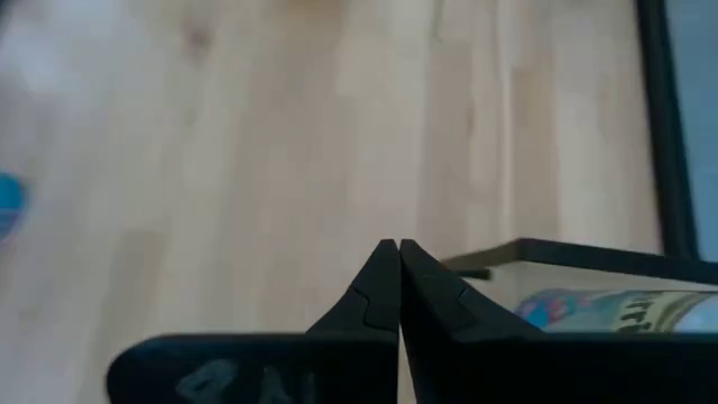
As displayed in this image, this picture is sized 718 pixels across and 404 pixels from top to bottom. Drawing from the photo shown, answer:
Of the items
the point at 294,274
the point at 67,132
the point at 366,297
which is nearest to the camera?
the point at 366,297

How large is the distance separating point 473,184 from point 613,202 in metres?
0.142

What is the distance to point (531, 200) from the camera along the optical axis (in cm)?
36.1

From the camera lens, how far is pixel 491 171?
0.368 m

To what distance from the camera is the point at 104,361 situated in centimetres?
31.5

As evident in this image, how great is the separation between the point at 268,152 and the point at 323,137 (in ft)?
0.190

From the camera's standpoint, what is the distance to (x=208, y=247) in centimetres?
34.2

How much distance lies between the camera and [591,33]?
414 millimetres

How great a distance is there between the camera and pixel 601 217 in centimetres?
35.8

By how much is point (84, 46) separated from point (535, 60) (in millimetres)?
501

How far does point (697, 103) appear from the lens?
37.4cm

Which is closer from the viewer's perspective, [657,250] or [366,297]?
[366,297]

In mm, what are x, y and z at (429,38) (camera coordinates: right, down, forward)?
(81, -182, 408)

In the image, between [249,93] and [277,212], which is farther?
[249,93]

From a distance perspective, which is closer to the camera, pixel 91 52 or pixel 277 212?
pixel 277 212

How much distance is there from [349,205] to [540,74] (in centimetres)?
25.9

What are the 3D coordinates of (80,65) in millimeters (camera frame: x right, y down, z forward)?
(-302, -146, 390)

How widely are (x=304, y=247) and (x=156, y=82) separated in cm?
24.2

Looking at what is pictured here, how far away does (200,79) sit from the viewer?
15.31 inches

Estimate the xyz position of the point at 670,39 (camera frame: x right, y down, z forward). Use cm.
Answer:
(34.6, -17.7, 39.8)

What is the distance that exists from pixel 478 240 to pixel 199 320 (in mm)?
270

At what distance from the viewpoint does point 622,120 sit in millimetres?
385

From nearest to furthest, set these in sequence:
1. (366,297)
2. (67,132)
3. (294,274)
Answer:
1. (366,297)
2. (294,274)
3. (67,132)
